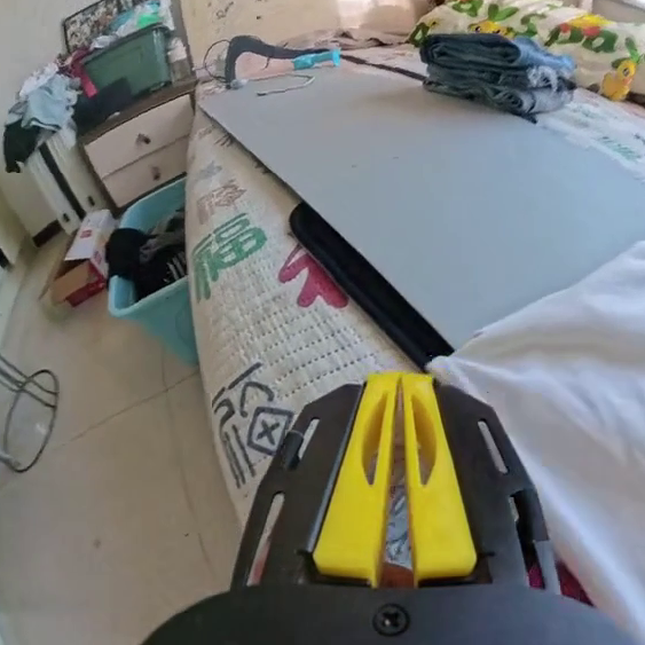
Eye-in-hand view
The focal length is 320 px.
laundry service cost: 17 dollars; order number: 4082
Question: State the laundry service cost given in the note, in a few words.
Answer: 17 dollars

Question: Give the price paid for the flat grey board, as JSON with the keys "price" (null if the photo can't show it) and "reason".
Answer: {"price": null, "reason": "The photo doesn't show what the board cost."}

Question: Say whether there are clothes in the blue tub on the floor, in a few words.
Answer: Yes, there are.

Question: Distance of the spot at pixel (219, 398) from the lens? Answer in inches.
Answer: approximately 9.3 in

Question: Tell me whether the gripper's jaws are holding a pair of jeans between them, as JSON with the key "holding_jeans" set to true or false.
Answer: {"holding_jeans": false}

